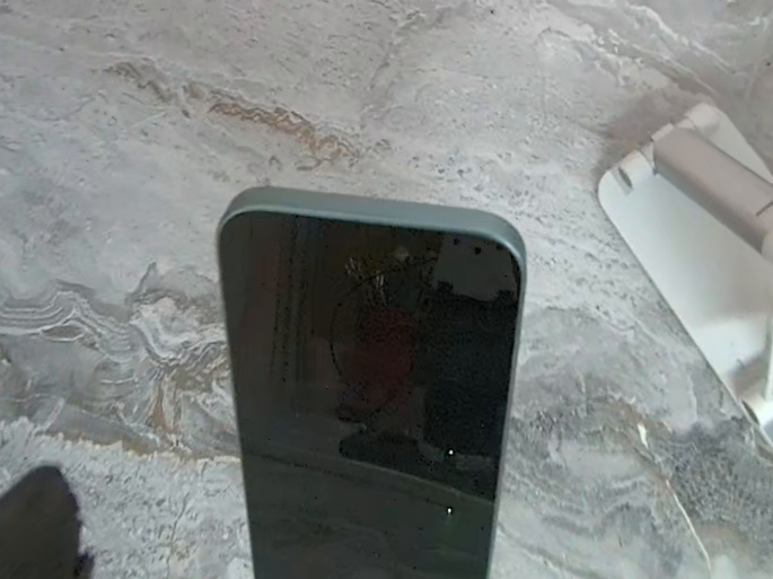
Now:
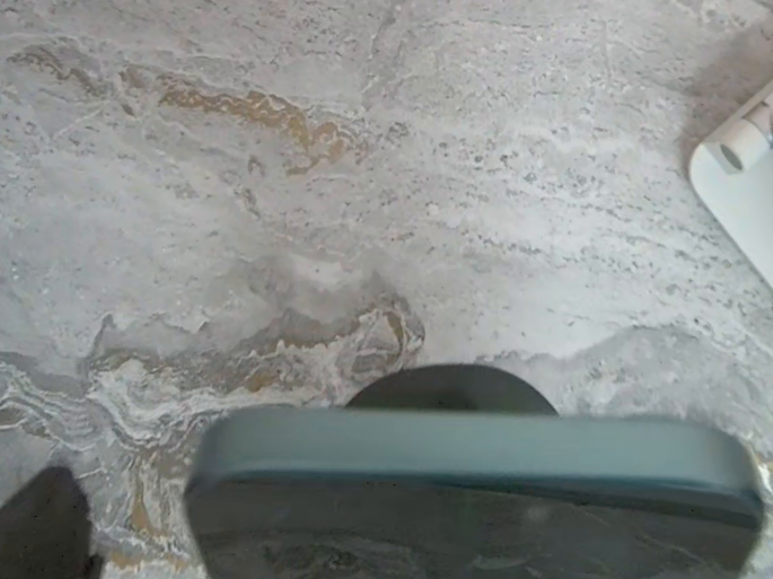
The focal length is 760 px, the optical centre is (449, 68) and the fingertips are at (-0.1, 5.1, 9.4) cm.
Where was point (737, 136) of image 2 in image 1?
[629, 161]
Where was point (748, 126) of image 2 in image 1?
[638, 155]
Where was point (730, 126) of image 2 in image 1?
[627, 157]
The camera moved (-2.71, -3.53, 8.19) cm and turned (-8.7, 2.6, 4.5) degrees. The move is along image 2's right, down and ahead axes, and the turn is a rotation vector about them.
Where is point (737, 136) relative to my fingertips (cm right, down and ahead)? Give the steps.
Same point in image 1: (629, 161)
Lens distortion: small
Without the rotation = (629, 161) rotated by (8.7, -2.6, -4.5) degrees = (594, 32)
Shift in x = 594 − 737 = -143 px
Pixels from centre = 594 − 449 = 145 px
Depth = (focal length × move right − pixels from centre × move ahead) ÷ shift = (760 × (-2.71) − 145 × 8.19) ÷ (-143) = (-2059.6 − 1187.55) ÷ (-143) = -3247.15 ÷ (-143) = 22.7 cm
Right of the camera = (x − centre x) × depth ÷ focal length = (737 − 449) × 22.7 ÷ 760 = 8.6 cm
Down from the camera = (y − centre y) × depth ÷ focal length = (136 − 68) × 22.7 ÷ 760 = 2.0 cm
Offset = (right, down, depth) − fingertips = (8.6, 2.0, 22.7) − (-0.1, 5.1, 9.4) = (8.7, -3.1, 13.3) cm
If I closed now, would that point be between the fingertips? no
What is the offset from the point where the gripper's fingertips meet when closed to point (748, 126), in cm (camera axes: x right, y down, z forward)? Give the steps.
Same point in image 1: (638, 155)
Lens distortion: small
Without the rotation = (638, 155) rotated by (8.7, -2.6, -4.5) degrees = (603, 25)
Shift in x = 603 − 748 = -145 px
Pixels from centre = 603 − 449 = 154 px
Depth = (focal length × move right − pixels from centre × move ahead) ÷ shift = (760 × (-2.71) − 154 × 8.19) ÷ (-145) = (-2059.6 − 1261.26) ÷ (-145) = -3320.86 ÷ (-145) = 22.9 cm
Right of the camera = (x − centre x) × depth ÷ focal length = (748 − 449) × 22.9 ÷ 760 = 9.0 cm
Down from the camera = (y − centre y) × depth ÷ focal length = (126 − 68) × 22.9 ÷ 760 = 1.7 cm
Offset = (right, down, depth) − fingertips = (9.0, 1.7, 22.9) − (-0.1, 5.1, 9.4) = (9.1, -3.4, 13.5) cm
If I closed now, would that point be between the fingertips? no
